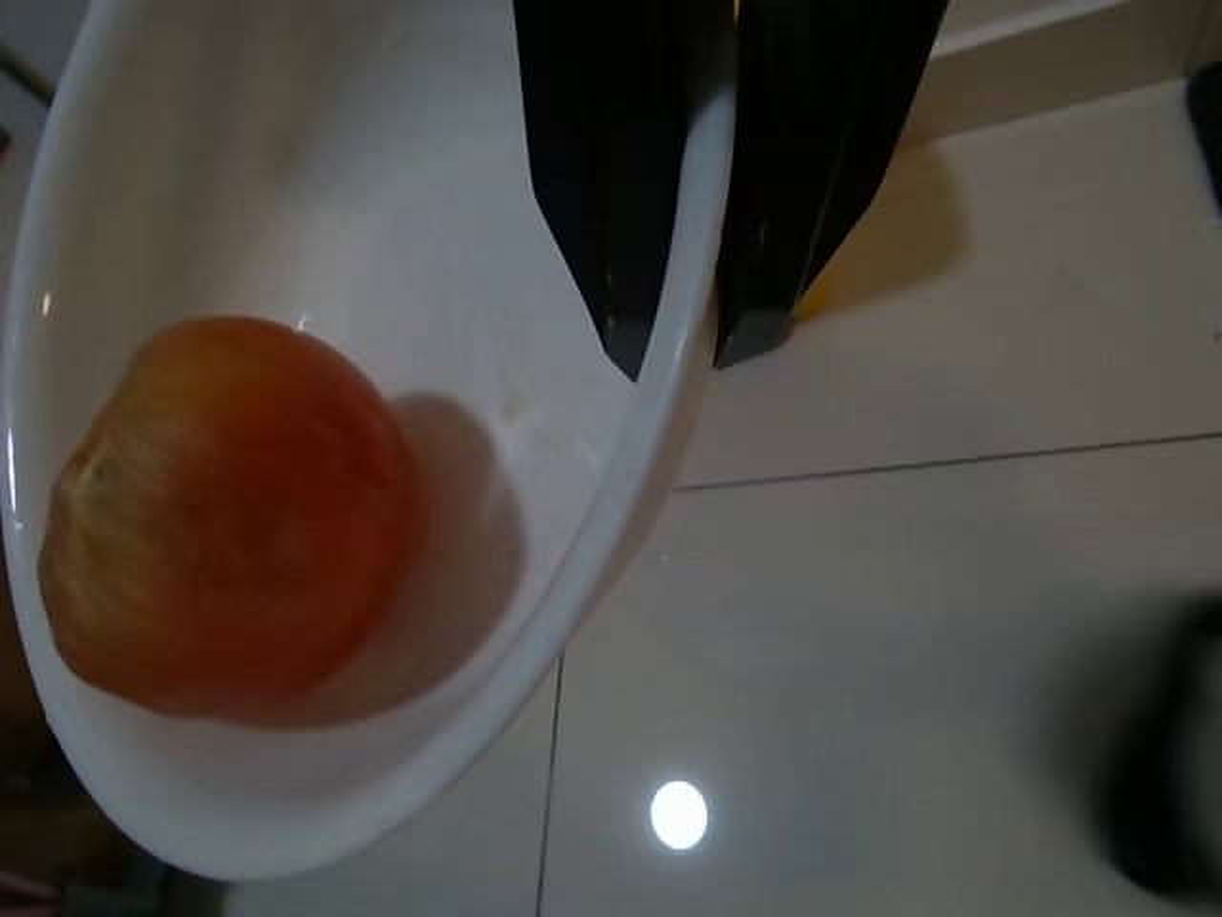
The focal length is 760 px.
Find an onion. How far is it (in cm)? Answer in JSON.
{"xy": [224, 512], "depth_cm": 11.0}
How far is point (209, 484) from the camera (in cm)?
10.9
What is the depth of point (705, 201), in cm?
6.6
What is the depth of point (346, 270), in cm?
16.0
